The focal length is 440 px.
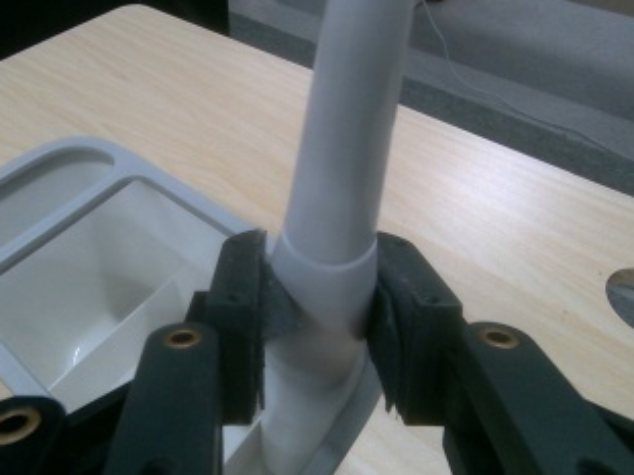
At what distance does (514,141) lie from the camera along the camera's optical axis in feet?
4.823

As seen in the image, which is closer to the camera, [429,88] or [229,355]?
[229,355]

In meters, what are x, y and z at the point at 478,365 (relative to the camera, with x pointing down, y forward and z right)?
(0.018, 0.066, 0.023)

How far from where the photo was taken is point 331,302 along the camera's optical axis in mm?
87

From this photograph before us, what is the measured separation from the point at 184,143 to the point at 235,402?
29.8 cm

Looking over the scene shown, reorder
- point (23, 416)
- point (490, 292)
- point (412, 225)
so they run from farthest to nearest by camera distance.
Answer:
point (412, 225) > point (490, 292) > point (23, 416)

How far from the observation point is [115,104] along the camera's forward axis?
36.5 cm

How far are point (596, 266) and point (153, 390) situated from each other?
29.9 cm

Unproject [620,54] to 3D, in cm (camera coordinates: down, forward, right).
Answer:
(-70.9, 182.5, 116.3)

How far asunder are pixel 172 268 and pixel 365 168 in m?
0.151

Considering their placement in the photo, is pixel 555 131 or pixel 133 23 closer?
pixel 133 23

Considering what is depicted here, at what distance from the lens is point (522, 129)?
1510 mm

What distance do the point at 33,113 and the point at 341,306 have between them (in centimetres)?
37.9

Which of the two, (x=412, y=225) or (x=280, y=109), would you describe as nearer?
(x=412, y=225)

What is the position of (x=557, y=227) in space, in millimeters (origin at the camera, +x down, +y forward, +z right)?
(-7, 305, 156)

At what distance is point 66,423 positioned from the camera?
0.057m

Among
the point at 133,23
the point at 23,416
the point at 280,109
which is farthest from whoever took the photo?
the point at 133,23

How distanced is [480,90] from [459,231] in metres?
1.508

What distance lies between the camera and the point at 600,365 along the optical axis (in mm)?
245

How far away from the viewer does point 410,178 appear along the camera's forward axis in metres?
0.326

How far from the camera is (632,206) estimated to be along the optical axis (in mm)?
322

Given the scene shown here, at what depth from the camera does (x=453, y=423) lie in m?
0.076

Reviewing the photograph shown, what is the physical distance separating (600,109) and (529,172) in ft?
5.041
